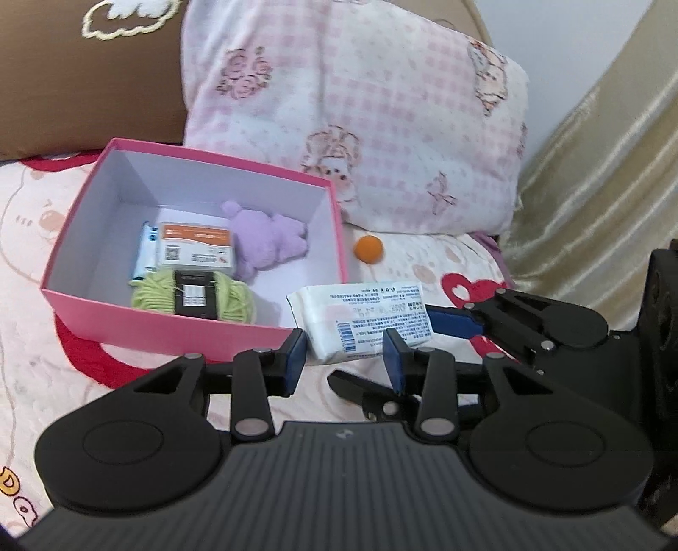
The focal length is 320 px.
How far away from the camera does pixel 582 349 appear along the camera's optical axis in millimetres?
126

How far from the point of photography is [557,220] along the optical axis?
785 mm

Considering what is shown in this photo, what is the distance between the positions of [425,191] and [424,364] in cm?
44.6

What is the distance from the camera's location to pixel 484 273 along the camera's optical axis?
587 millimetres

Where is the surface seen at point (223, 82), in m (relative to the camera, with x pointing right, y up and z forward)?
(-0.153, 0.230, 0.341)

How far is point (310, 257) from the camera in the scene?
0.422 meters

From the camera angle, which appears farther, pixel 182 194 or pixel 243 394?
pixel 182 194

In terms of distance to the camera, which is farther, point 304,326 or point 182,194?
point 182,194

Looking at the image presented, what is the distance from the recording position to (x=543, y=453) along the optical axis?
0.044 meters

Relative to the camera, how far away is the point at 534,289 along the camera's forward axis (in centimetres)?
83.6

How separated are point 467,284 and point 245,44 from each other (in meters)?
0.525

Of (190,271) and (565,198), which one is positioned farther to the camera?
(565,198)

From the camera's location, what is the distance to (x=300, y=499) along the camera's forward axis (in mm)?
40

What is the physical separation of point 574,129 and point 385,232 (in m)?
0.730

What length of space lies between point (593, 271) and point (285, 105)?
808 mm

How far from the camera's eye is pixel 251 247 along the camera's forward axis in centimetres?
37.5

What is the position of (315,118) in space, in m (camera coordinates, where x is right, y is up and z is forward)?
(-0.035, 0.191, 0.394)
